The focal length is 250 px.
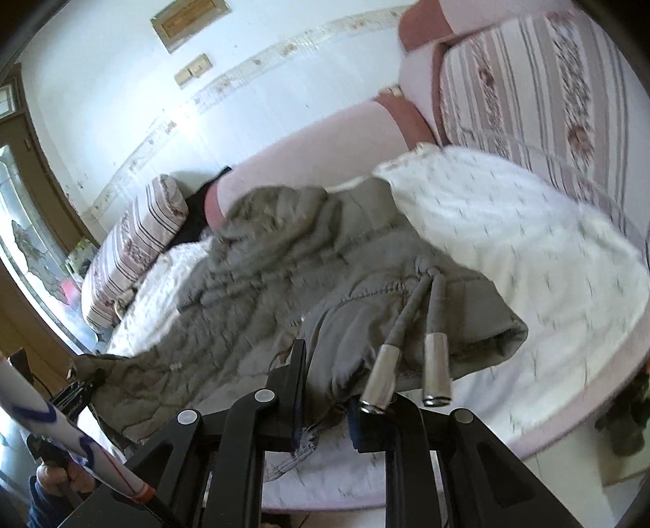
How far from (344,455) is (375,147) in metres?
0.726

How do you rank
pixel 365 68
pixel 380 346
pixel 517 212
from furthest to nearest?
pixel 365 68
pixel 517 212
pixel 380 346

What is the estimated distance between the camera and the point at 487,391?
0.155m

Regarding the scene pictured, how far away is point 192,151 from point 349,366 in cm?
117.9

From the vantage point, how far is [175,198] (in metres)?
0.822

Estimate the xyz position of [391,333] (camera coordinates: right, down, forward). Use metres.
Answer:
(0.023, 0.024, 0.083)

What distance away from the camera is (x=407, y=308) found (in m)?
0.087

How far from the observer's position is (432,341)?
0.073 m

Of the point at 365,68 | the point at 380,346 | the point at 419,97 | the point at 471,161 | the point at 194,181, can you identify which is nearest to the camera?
the point at 380,346

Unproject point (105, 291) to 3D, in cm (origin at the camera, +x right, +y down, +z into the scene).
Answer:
(-95.4, 9.8, 78.3)

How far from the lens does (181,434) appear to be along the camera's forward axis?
0.050 m

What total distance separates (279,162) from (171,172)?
64.8 cm

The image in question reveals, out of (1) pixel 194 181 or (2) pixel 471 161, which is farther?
(1) pixel 194 181

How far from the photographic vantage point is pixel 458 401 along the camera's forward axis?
0.538ft

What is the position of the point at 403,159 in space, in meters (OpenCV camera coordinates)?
(0.224, -0.303, 0.653)

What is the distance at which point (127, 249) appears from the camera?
0.781 metres

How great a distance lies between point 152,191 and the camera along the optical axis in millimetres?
820

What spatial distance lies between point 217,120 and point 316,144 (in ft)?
1.713

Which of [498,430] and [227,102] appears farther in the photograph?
[227,102]

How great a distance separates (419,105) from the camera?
663 mm

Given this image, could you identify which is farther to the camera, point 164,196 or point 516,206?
point 164,196

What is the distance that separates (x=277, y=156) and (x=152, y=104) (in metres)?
0.760

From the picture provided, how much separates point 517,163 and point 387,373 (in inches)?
21.12
